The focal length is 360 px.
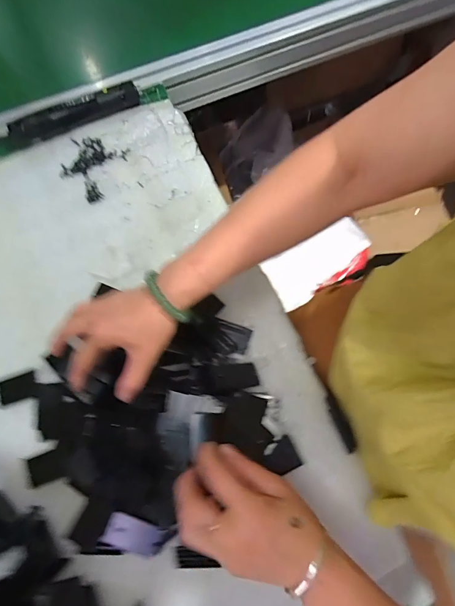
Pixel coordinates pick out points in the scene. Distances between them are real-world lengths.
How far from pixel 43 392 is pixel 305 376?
0.329 meters

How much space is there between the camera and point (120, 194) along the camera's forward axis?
0.532 meters

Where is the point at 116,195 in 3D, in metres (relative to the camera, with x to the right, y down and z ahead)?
(-0.162, -0.156, 0.532)

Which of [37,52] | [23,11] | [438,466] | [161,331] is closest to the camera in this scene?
[438,466]

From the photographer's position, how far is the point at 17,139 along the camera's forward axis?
53.6 cm

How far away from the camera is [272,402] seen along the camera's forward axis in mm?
439

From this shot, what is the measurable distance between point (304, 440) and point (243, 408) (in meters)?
0.082

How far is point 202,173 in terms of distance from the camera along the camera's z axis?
0.536m

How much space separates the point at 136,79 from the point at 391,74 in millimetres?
1177

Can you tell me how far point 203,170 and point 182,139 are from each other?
69 mm

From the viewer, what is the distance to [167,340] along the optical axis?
0.355 m

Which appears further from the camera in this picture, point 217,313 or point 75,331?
point 217,313

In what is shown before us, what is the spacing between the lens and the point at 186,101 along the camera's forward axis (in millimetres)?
644

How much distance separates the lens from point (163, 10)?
1.125 metres

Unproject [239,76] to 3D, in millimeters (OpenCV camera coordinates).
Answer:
(21, -403, 644)

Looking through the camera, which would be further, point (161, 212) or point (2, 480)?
point (161, 212)

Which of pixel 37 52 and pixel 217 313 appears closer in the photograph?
pixel 217 313

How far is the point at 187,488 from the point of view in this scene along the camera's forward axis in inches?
11.67

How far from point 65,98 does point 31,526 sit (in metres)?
0.587

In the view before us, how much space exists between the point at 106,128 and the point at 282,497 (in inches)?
21.59

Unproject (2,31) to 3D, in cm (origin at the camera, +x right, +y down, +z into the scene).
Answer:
(-59.1, -71.6, 96.2)

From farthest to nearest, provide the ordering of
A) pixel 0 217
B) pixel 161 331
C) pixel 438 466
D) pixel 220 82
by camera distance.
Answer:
pixel 220 82
pixel 0 217
pixel 161 331
pixel 438 466

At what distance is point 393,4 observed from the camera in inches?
25.63
